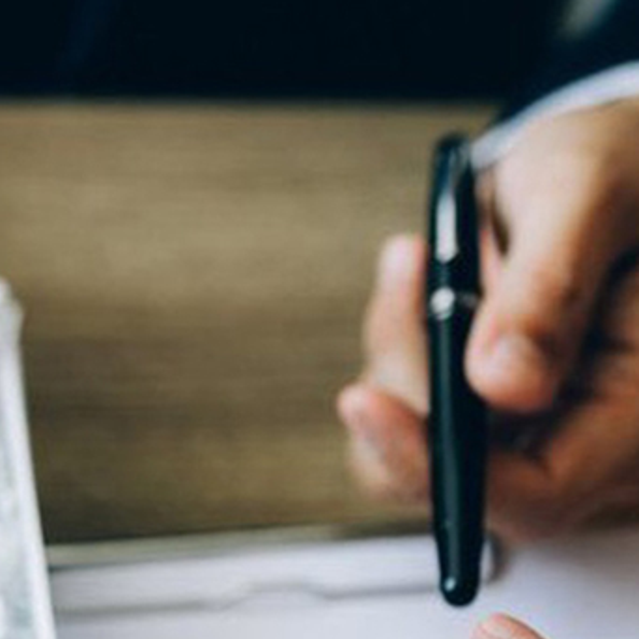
(1) How far away from the viewer does the black pen located at (453, 378) sit?
Options: 74 mm | 146 mm | 571 mm | 288 mm
Solution: 571 mm
(2) How far does the black pen located at (453, 378) extend at its longest?
Options: 251 mm | 116 mm | 25 mm | 54 mm
Solution: 116 mm
